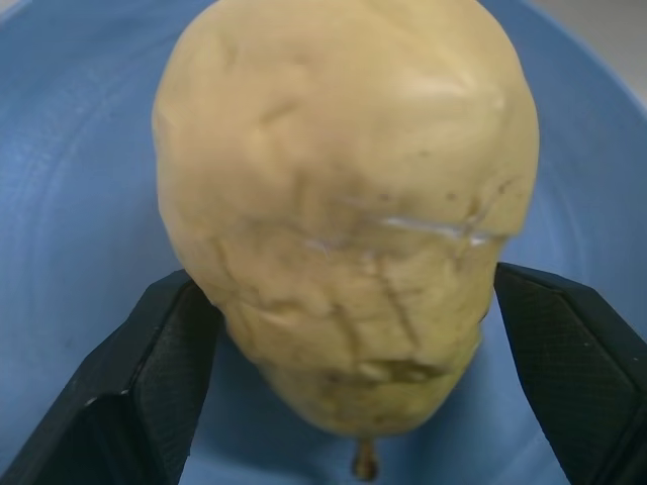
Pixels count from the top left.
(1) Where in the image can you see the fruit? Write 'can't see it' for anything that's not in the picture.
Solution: (x=344, y=201)
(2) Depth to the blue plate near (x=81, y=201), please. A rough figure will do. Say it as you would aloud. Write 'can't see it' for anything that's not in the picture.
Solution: eleven centimetres
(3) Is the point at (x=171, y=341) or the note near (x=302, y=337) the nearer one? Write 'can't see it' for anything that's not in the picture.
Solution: can't see it
